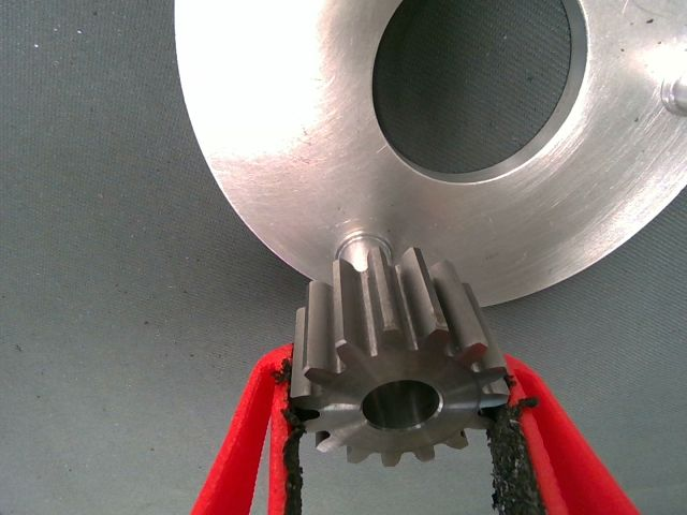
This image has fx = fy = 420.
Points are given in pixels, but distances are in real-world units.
The point at (598, 400) to the point at (126, 52), how far? Answer: About 20.7 centimetres.
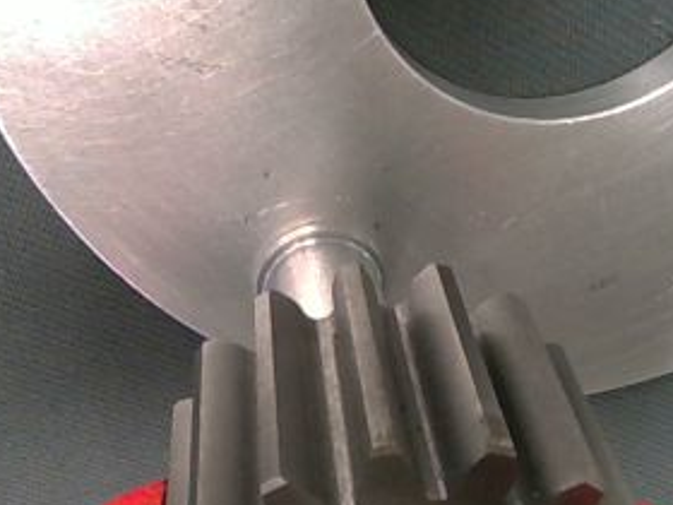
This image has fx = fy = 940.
The point at (493, 333) to the point at (376, 366), how far? Answer: About 1.5 centimetres.
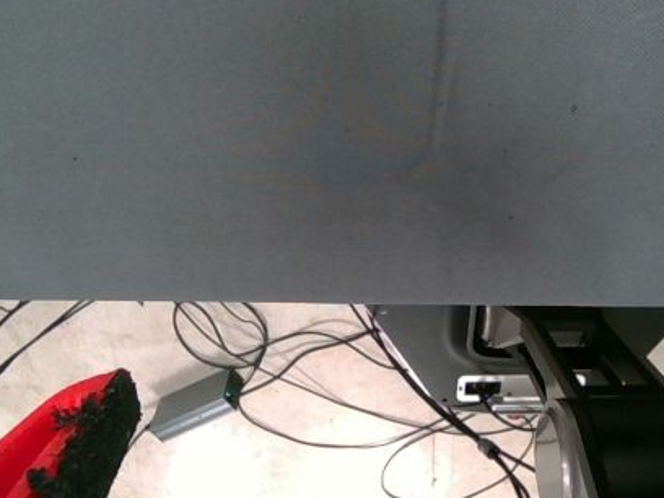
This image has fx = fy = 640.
The point at (383, 329) to the point at (428, 61), how far? Answer: About 82.1 centimetres.
